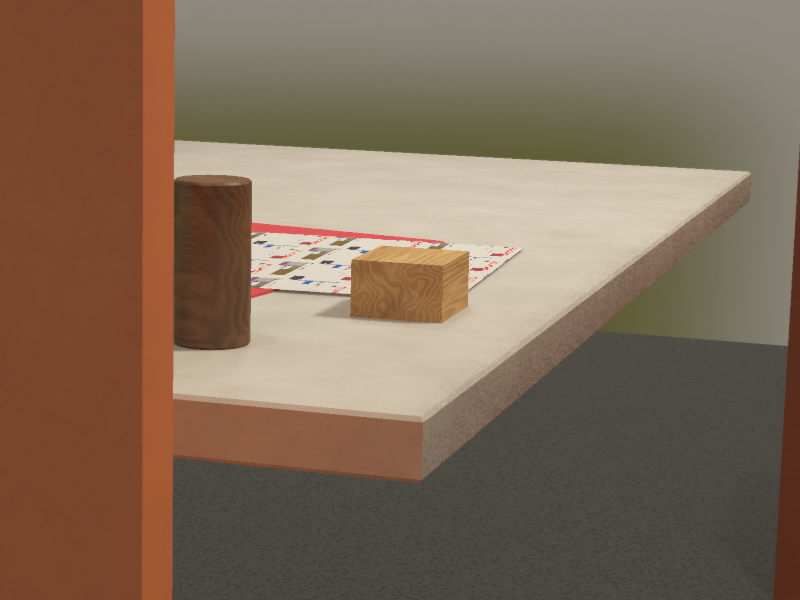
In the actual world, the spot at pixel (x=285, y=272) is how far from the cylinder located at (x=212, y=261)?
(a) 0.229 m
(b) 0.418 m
a
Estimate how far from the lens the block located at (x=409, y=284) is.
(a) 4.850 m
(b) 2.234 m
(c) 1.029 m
c
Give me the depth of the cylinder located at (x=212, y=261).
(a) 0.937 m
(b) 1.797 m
a
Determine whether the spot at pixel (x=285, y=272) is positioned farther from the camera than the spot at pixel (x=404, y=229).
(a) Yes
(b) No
b
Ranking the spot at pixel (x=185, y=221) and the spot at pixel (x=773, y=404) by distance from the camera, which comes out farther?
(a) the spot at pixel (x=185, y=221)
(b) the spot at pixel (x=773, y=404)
b
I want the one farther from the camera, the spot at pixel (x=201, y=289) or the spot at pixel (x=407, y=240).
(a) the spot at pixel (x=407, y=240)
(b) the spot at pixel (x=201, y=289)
a
